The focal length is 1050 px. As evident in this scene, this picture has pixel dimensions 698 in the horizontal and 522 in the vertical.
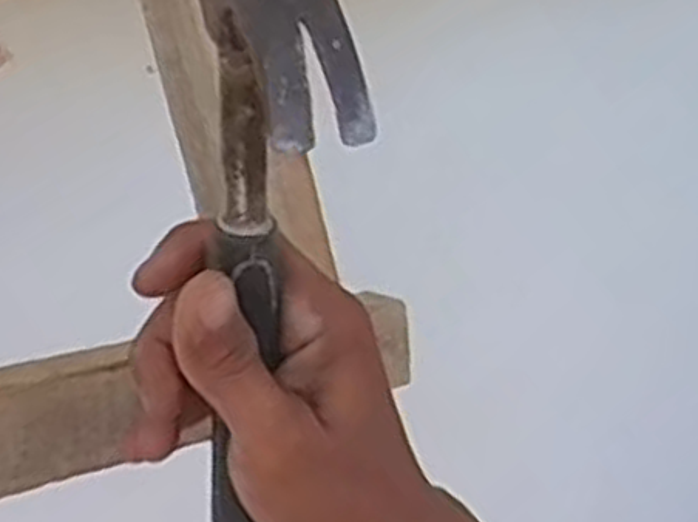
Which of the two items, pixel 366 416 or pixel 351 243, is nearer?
pixel 366 416

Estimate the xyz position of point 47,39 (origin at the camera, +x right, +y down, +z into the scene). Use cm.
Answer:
(-18.6, -13.6, 64.3)

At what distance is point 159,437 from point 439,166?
6.970 ft

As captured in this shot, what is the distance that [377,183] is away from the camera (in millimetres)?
2519

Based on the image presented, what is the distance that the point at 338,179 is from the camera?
252.9cm

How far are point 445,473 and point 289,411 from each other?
8.395ft

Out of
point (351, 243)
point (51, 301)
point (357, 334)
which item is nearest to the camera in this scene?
point (357, 334)

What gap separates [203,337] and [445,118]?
2.11 meters

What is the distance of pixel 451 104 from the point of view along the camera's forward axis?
2.33 meters

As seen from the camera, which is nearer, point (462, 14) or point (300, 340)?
point (300, 340)

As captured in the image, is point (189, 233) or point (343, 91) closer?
point (343, 91)

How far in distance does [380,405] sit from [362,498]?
0.03m

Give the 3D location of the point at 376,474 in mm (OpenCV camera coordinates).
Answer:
(8, 64, 323)

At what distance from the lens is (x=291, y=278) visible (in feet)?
1.07

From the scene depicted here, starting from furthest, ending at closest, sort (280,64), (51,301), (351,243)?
(351,243) → (51,301) → (280,64)

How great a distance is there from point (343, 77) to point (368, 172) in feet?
7.46

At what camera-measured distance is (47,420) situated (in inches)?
15.29

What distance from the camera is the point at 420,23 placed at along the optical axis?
2198mm

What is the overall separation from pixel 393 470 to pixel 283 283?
67 millimetres

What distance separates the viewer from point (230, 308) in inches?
12.12

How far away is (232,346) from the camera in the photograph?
0.31m

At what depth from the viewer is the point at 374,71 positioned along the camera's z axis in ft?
7.50

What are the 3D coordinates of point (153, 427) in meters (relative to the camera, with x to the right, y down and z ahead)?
(-0.063, 0.053, 0.347)
